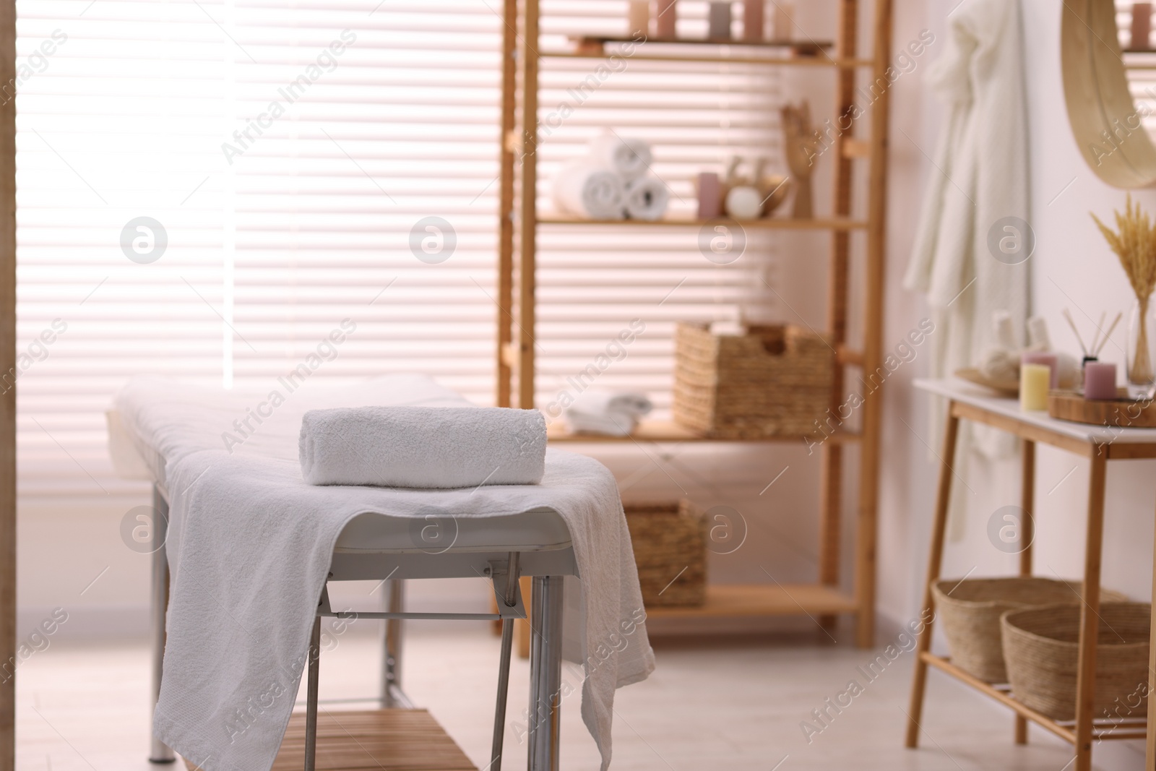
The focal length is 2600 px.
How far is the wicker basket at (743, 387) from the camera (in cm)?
643.4
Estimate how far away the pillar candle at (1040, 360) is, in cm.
474.8
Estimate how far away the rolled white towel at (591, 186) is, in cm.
617.3
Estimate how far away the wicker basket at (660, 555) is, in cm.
640.4
